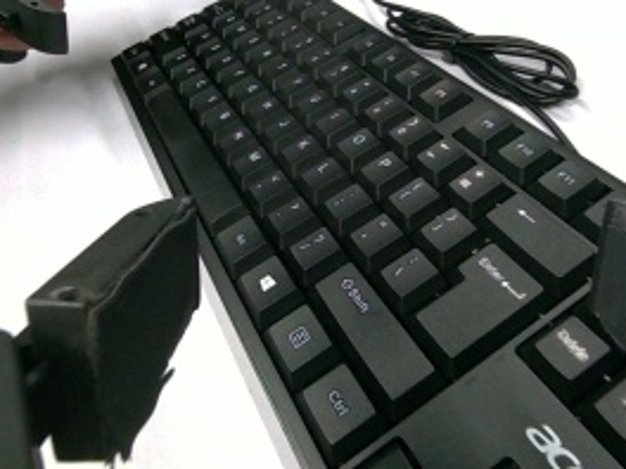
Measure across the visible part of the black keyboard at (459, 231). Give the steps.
Real span ≈ 12.8 cm
Opposite edges: (238, 334), (597, 168)
Apparent span = √((597 - 238)² + (334 - 168)²) = 396 px
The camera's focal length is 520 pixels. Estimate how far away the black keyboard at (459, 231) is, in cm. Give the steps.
Depth = focal length · real span / apparent span = 520 · 12.8 / 396 = 16.8 cm
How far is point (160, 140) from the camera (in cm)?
25.1
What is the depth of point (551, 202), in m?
0.165
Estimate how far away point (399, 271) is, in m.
0.160
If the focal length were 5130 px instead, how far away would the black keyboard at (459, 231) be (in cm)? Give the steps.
Depth = focal length · real span / apparent span = 5130 · 12.8 / 396 = 165.8 cm
